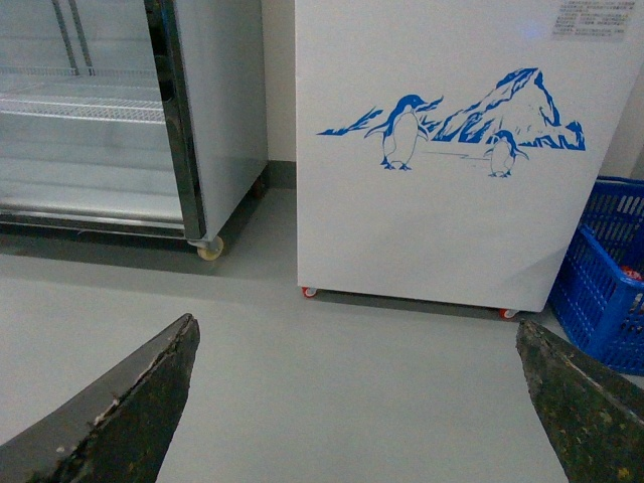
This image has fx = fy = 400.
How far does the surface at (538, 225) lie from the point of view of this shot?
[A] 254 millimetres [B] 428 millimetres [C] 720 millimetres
[C] 720 millimetres
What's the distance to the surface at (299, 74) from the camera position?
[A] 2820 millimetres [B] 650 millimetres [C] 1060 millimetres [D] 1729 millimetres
[B] 650 millimetres
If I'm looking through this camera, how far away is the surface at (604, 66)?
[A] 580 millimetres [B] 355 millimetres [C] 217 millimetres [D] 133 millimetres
[A] 580 millimetres
